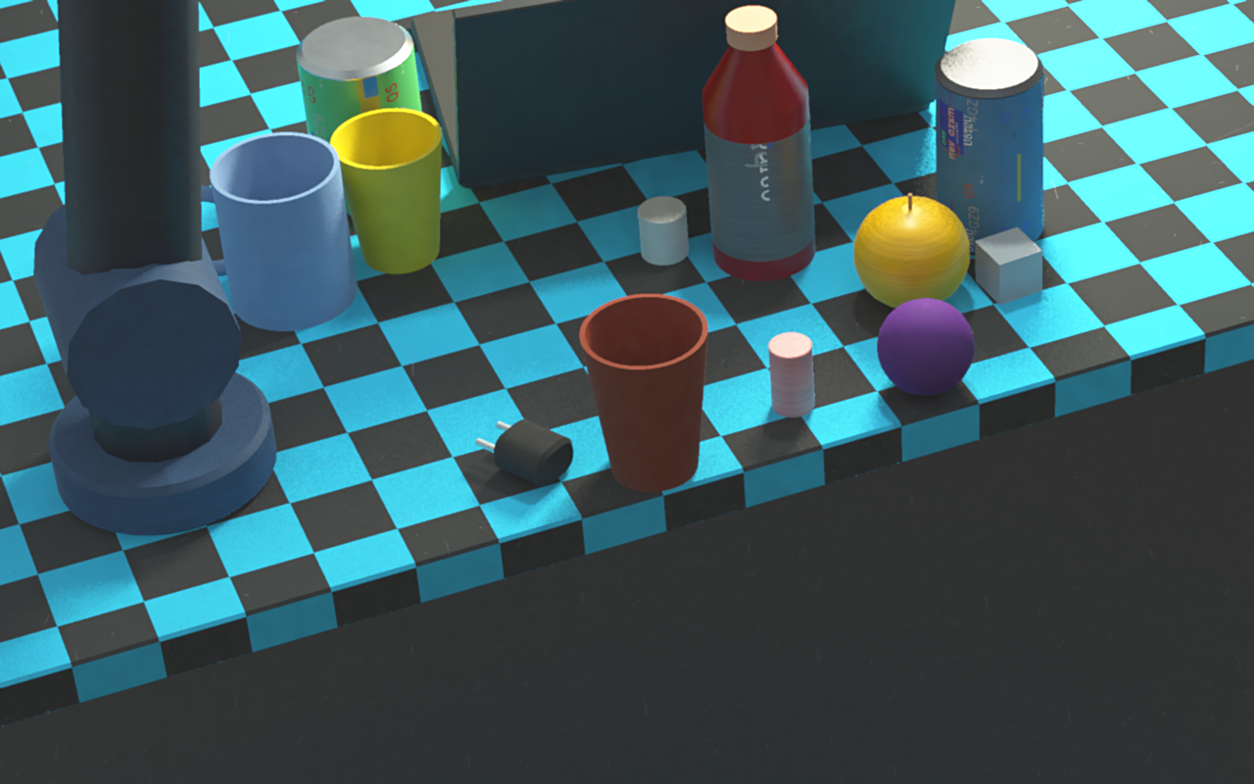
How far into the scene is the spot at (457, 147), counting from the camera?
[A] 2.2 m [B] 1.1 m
A

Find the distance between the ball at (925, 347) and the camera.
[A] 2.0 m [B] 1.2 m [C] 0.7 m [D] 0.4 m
A

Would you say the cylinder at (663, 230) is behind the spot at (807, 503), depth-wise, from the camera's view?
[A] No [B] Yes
A

